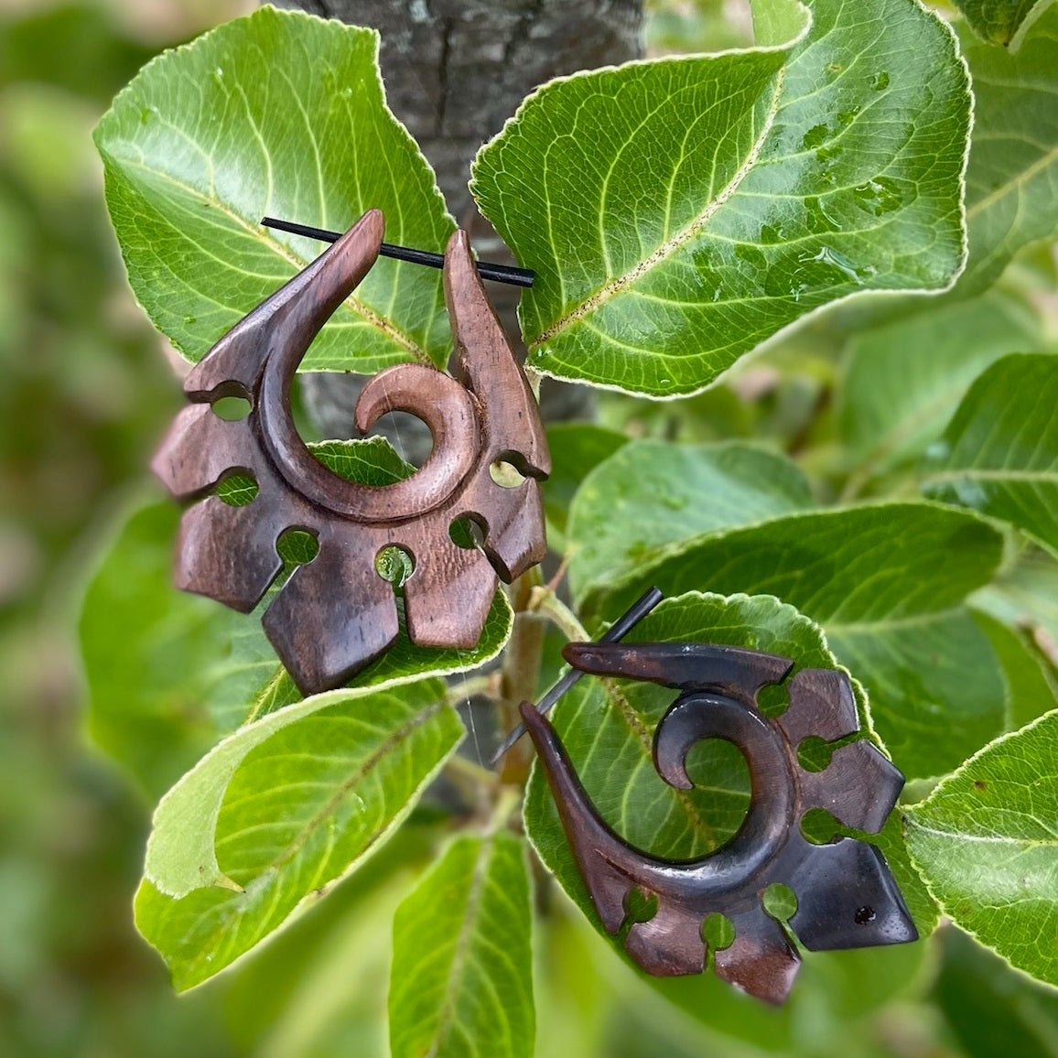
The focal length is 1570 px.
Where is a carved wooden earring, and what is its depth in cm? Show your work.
Position in the image: (346, 510)
Endpoints: (299, 687), (460, 231)
Size in pixels = sqrt((460 - 299)^2 + (687 - 231)^2) = 484 px
True size: about 4.8 cm
Distance from the camera = focal length * true size / size in pixels = 1570 * 4.8 / 484 = 15.6 cm
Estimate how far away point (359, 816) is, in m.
0.186
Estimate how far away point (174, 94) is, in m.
0.175
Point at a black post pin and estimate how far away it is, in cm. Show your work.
Position in the image: (409, 253)
Endpoints: (262, 221), (533, 280)
Size in pixels = sqrt((533 - 262)^2 + (280 - 221)^2) = 277 px
True size: about 3.0 cm
Distance from the camera = focal length * true size / size in pixels = 1570 * 3.0 / 277 = 17.0 cm
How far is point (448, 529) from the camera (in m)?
0.155
